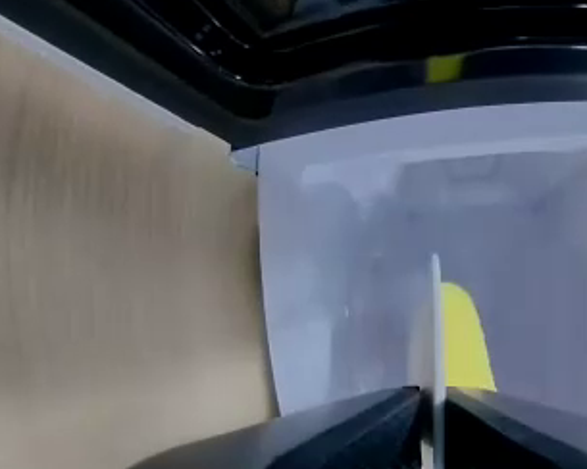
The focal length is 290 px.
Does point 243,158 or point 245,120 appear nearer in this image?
point 245,120

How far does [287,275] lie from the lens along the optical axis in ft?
0.518

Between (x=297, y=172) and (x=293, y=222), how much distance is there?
2.6 cm

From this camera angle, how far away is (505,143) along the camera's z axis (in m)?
0.099

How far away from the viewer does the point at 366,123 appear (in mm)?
121

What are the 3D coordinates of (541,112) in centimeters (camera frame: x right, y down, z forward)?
(9.2, -5.2, 8.0)

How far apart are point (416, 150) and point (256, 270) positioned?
0.110 m

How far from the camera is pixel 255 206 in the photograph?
0.588 ft

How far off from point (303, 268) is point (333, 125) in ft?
0.247

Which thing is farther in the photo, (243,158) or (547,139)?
(243,158)

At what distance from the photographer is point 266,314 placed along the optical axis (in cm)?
16.2

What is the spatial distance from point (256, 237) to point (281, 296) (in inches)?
1.59

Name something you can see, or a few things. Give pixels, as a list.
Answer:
- plate (433, 335)

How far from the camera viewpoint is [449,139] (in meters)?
0.108

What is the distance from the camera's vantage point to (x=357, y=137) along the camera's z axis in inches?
4.90

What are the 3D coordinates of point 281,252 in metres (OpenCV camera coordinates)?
(-0.006, 0.009, 0.158)

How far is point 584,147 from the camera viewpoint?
0.082 m
